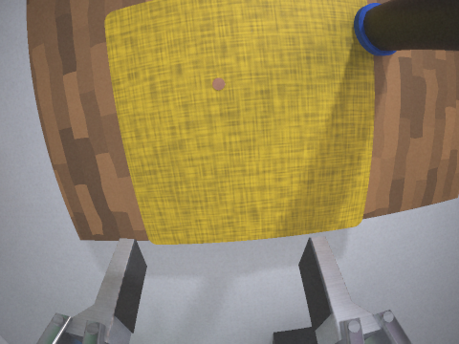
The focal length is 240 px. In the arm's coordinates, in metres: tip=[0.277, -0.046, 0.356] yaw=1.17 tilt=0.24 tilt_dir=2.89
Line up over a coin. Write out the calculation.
Coin: at (218, 83)
Going straight down, the gripper lands at: (228, 128)
Offset right in the image: about -0.014 m
Offset up in the image: about 0.069 m
Image right, in the arm's axes = (cos(yaw), sin(yaw)) = (cos(1.17), sin(1.17)) = (0.390, 0.921)
Image up, in the arm's axes = (-sin(yaw), cos(yaw)) = (-0.921, 0.390)
Move = offset right * image right + offset up * image up = -0.014 * (0.390, 0.921) + 0.069 * (-0.921, 0.390) = (-0.069, 0.014) m
New position = tip + move = (0.277, -0.046) + (-0.069, 0.014) = (0.208, -0.032) m
Distance to move = sqrt((-0.069)^2 + 0.014^2) = 0.070 m
Already lined up (within 0.02 m)? 0.070 >= 0.02, so no
